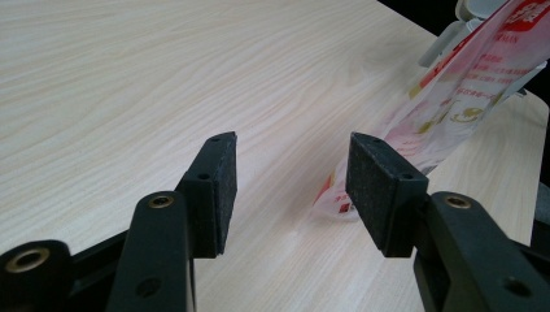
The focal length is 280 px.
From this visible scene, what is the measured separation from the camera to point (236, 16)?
1.253ft

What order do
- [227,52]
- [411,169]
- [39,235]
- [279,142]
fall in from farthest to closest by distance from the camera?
[227,52] → [279,142] → [39,235] → [411,169]

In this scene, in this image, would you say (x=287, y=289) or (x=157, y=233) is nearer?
(x=157, y=233)

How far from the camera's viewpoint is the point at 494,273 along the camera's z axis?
5.1cm

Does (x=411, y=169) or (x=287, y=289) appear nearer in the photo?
(x=411, y=169)

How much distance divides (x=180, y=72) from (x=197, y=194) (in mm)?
242

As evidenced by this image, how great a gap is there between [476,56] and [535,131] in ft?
1.353

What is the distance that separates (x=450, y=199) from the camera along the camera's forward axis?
73 millimetres

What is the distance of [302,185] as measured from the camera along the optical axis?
0.243 m

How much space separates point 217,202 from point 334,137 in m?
0.223

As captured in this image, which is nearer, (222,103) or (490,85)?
(490,85)

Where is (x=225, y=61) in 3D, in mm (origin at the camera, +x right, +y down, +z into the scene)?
(-56, -106, 317)

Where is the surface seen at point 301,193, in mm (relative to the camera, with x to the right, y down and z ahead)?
(22, 31, 238)

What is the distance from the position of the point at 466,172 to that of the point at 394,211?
289 millimetres

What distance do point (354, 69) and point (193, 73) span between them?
0.693 ft

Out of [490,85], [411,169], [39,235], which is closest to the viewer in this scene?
[411,169]

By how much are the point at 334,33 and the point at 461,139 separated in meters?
0.310

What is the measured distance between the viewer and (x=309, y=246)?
0.690 ft

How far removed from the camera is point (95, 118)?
0.229m

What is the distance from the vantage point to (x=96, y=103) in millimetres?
239

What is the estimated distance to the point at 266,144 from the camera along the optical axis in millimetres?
260

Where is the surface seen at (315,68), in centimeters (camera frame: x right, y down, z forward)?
(5.2, -11.0, 35.4)

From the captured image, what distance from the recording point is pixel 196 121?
0.255 m
